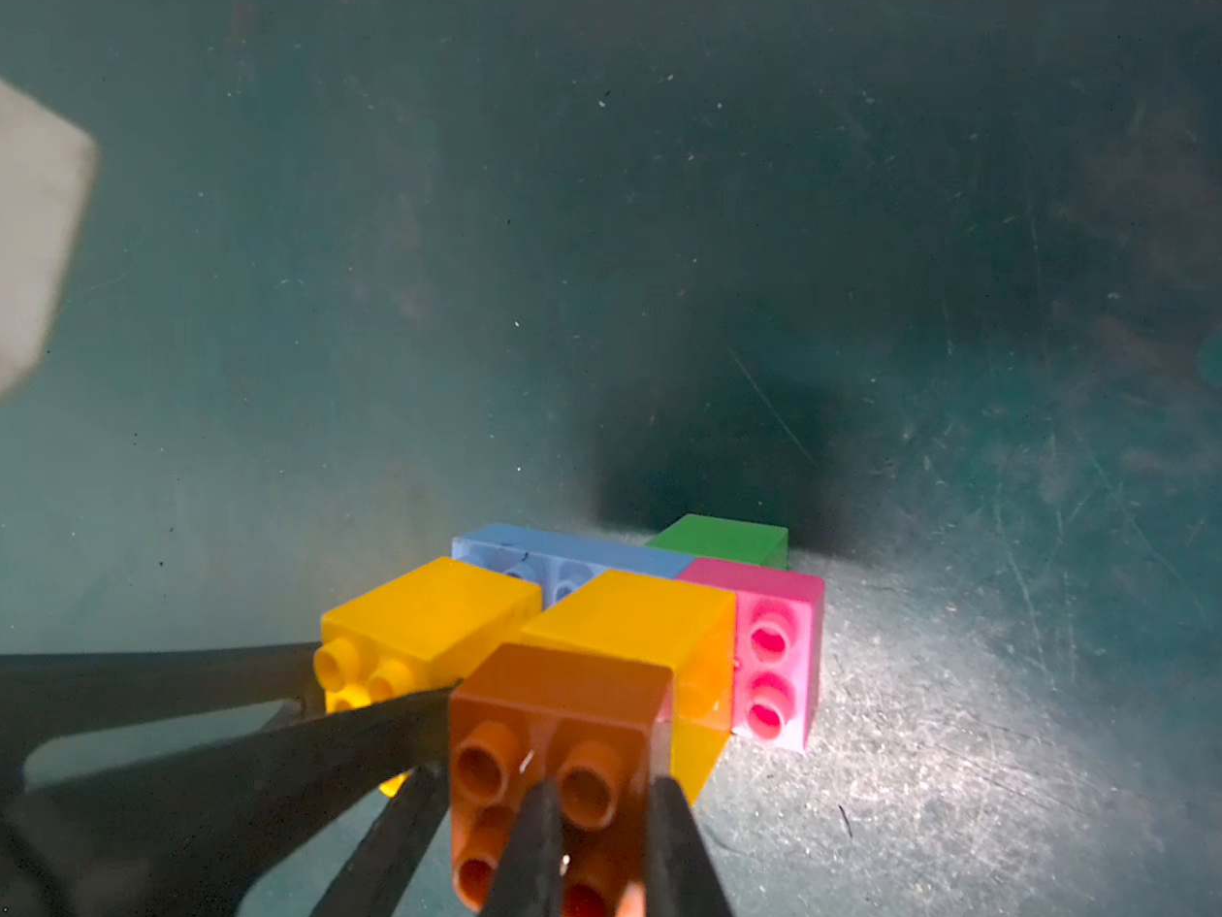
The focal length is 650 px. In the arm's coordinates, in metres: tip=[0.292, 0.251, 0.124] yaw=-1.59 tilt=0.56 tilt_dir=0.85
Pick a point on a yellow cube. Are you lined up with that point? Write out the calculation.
Yellow cube: at (627, 617)
Spot straight below the gripper: (587, 826)
Offset right in the picture ≈ -0.004 m
Offset up in the picture ≈ 0.020 m
Picture right, in the arm's axes = (cos(yaw), sin(yaw)) = (cos(-1.59), sin(-1.59)) = (-0.019, -1.000)
Picture up, in the arm's axes = (-sin(yaw), cos(yaw)) = (1.000, -0.019)
Move = offset right × picture right + offset up × picture up = -0.004 × (-0.019, -1.000) + 0.020 × (1.000, -0.019) = (0.020, 0.004) m
New position = tip + move = (0.292, 0.251) + (0.020, 0.004) = (0.312, 0.255) m
Distance to move = √(0.020² + 0.004²) = 0.02040 m
Lined up (within 0.02 m)? 0.02040 ≥ 0.02, so no
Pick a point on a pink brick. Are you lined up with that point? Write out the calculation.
Pink brick: at (776, 597)
Spot straight below the gripper: (587, 826)
Offset right in the picture ≈ 0.018 m
Offset up in the picture ≈ 0.020 m
Picture right, in the arm's axes = (cos(yaw), sin(yaw)) = (cos(-1.59), sin(-1.59)) = (-0.019, -1.000)
Picture up, in the arm's axes = (-sin(yaw), cos(yaw)) = (1.000, -0.019)
Move = offset right × picture right + offset up × picture up = 0.018 × (-0.019, -1.000) + 0.020 × (1.000, -0.019) = (0.020, -0.018) m
New position = tip + move = (0.292, 0.251) + (0.020, -0.018) = (0.312, 0.233) m
Distance to move = √(0.020² + (-0.018)²) = 0.027 m
Lined up (within 0.02 m)? 0.027 ≥ 0.02, so no
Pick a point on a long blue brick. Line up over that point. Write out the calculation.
Long blue brick: at (556, 561)
Spot straight below the gripper: (587, 826)
Offset right in the picture ≈ -0.035 m
Offset up in the picture ≈ 0.019 m
Picture right, in the arm's axes = (cos(yaw), sin(yaw)) = (cos(-1.59), sin(-1.59)) = (-0.019, -1.000)
Picture up, in the arm's axes = (-sin(yaw), cos(yaw)) = (1.000, -0.019)
Move = offset right × picture right + offset up × picture up = -0.035 × (-0.019, -1.000) + 0.019 × (1.000, -0.019) = (0.020, 0.035) m
New position = tip + move = (0.292, 0.251) + (0.020, 0.035) = (0.312, 0.286) m
Distance to move = √(0.020² + 0.035²) = 0.040 m
Lined up before the move (within 0.02 m)? 0.040 ≥ 0.02, so no
